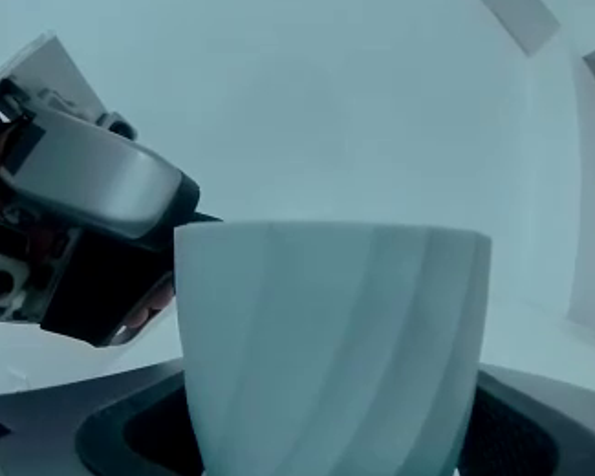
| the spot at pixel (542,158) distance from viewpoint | 52.1 cm |
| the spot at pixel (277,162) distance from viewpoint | 56.3 cm |
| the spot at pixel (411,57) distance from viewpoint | 54.2 cm |
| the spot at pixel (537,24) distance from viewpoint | 43.8 cm |
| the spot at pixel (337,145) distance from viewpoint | 56.1 cm |
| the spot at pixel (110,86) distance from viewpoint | 54.2 cm |
